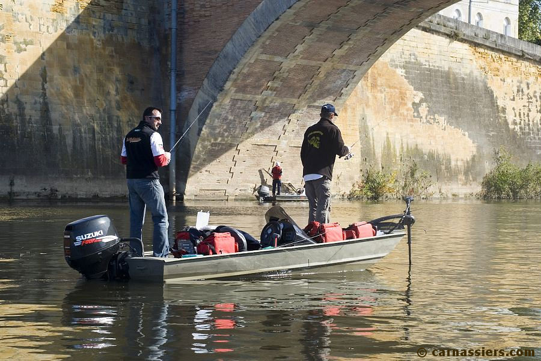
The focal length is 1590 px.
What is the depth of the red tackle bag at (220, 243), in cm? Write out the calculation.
Endpoints: (197, 247), (237, 244)
Actual size ~ 34.4 cm
Apparent size = sqrt((237 - 197)**2 + (247 - 244)**2) = 40 px
Distance = focal length * actual size / apparent size = 1590 * 34.4 / 40 = 1367.4 cm
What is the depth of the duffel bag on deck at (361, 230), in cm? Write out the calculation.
Endpoints: (343, 233), (375, 229)
Actual size ~ 31.6 cm
Apparent size = sqrt((375 - 343)**2 + (233 - 229)**2) = 32 px
Distance = focal length * actual size / apparent size = 1590 * 31.6 / 32 = 1570.1 cm
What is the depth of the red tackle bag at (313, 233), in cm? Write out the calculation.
Endpoints: (316, 221), (316, 242)
Actual size ~ 19.7 cm
Apparent size = 242 - 221 = 21 px
Distance = focal length * actual size / apparent size = 1590 * 19.7 / 21 = 1491.6 cm
